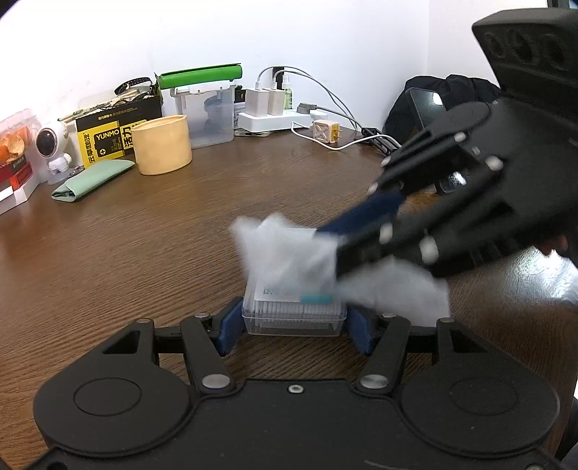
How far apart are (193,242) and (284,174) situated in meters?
0.172

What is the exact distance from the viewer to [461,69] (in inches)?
28.77

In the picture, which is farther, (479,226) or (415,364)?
(415,364)

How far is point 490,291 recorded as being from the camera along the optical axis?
0.176 m

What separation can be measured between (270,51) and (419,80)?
0.597m

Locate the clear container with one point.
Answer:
[293,311]

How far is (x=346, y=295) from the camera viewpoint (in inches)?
5.46

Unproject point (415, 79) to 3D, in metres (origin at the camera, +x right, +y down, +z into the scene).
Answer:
(0.458, -0.612, 0.835)

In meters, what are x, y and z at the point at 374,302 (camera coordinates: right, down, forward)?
(0.040, 0.033, 0.132)

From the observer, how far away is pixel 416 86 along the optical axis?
32.43 inches

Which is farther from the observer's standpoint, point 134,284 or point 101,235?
point 101,235

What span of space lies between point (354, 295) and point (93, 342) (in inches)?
6.68

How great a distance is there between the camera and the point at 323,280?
144 mm

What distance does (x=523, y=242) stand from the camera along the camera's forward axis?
0.236 feet

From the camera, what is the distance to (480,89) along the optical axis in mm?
633

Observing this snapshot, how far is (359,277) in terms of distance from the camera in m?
0.138

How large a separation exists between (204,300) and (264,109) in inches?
17.46

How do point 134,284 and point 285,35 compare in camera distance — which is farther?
point 285,35

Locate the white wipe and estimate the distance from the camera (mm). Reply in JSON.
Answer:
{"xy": [289, 253], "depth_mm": 152}
